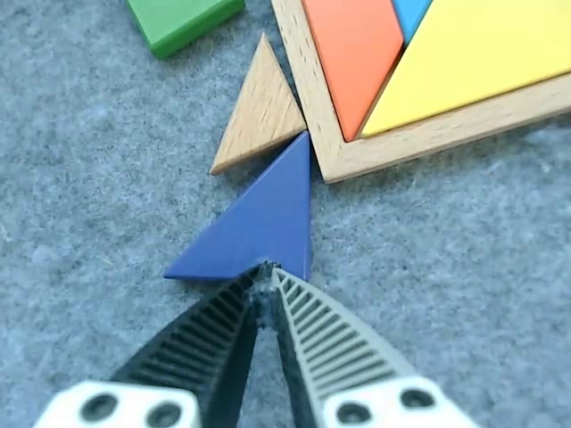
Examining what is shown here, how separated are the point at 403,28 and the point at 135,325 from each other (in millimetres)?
127

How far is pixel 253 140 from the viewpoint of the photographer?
125 mm

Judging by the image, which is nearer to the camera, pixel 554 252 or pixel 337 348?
pixel 337 348

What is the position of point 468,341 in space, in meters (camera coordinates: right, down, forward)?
(0.055, 0.039, 0.121)

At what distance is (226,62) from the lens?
13.7 cm

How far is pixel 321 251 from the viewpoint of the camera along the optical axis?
0.422 ft

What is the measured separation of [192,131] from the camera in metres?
0.137

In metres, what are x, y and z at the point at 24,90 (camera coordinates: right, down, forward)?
(-0.096, -0.045, 0.148)

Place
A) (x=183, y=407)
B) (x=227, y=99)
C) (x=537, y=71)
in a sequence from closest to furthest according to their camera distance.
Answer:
(x=183, y=407)
(x=537, y=71)
(x=227, y=99)

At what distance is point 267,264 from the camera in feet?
0.392

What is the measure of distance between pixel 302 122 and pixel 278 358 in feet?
0.245

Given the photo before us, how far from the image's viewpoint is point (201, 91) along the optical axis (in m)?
0.138

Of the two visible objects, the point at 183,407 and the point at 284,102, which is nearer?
the point at 183,407

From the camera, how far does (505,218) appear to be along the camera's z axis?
12.1 cm

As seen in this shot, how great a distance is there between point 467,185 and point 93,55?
134 mm

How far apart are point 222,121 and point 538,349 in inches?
4.73

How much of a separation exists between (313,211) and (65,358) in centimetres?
9.9

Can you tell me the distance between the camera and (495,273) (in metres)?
0.121

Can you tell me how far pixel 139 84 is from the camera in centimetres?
14.1

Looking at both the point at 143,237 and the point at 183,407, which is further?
the point at 143,237

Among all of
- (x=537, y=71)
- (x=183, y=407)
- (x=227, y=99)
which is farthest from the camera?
(x=227, y=99)

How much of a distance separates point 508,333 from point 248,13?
5.12 inches

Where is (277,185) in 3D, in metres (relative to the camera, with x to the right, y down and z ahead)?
(-0.003, -0.008, 0.123)
